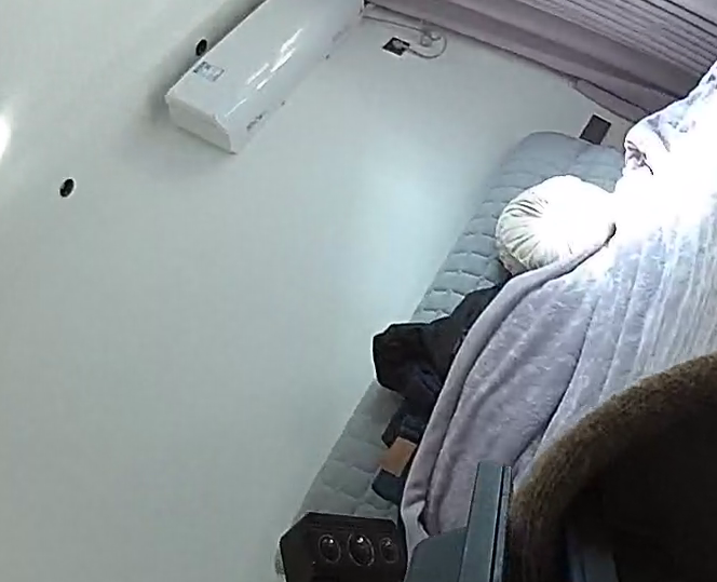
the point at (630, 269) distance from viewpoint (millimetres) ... 1244
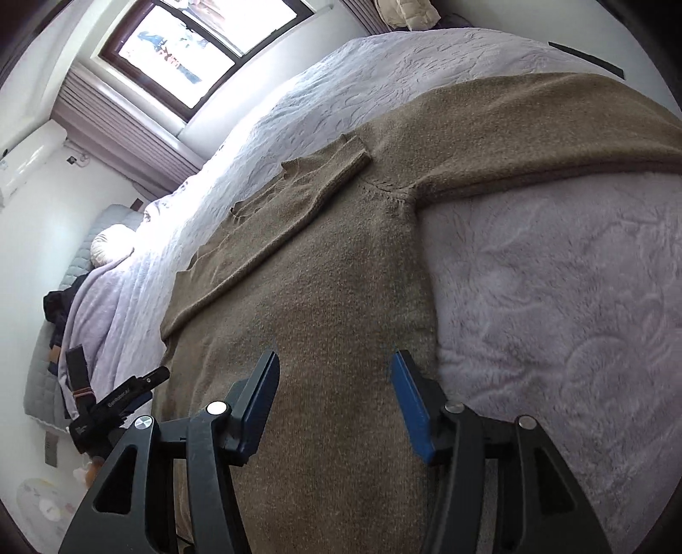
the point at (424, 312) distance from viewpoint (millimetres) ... 114
